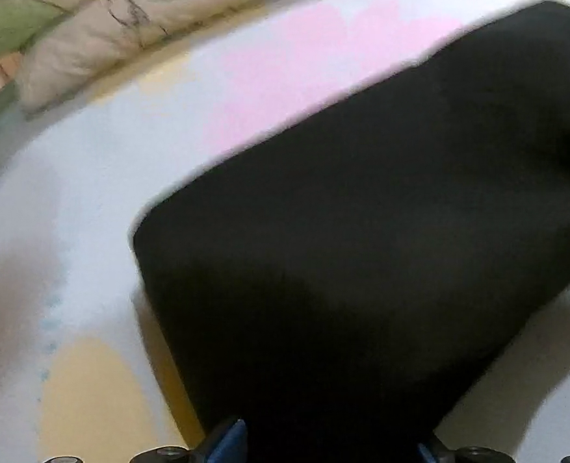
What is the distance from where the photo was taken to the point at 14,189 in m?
0.431

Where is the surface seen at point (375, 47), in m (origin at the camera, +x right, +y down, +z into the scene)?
(0.068, -0.150, 0.362)

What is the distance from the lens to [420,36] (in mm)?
355

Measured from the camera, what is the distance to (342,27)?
0.416 meters

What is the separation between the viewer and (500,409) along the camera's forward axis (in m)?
0.138

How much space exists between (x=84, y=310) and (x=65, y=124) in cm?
32.0

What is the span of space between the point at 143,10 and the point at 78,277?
0.397 metres

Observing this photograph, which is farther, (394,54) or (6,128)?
(6,128)

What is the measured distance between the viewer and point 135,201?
0.313 metres

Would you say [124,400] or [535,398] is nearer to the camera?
[535,398]

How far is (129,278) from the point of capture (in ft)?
0.853

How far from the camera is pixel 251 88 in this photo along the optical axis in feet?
1.230

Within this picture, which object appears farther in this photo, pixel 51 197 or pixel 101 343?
pixel 51 197

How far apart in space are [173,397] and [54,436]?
7.2 cm

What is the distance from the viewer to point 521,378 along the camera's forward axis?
0.469 feet

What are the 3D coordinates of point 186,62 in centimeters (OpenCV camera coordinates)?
(-10.3, -18.1, 48.2)

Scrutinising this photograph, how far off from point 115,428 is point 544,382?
0.175 m
